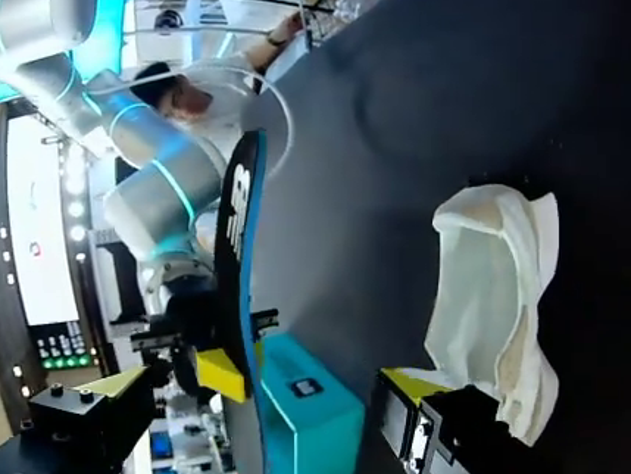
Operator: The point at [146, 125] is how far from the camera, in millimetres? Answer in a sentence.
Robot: That's 427 mm.
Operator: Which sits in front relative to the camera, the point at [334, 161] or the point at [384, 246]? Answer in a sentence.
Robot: I'd say the point at [384, 246].
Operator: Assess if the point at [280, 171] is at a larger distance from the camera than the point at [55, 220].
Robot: no
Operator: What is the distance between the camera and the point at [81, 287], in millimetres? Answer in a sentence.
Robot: That's 5113 mm.
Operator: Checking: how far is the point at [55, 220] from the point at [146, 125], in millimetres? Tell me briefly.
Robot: ~6480 mm
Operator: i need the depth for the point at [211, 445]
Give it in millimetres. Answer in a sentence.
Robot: I'd say 4171 mm.
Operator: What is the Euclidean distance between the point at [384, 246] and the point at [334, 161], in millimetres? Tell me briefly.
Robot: Around 180 mm, point to point.
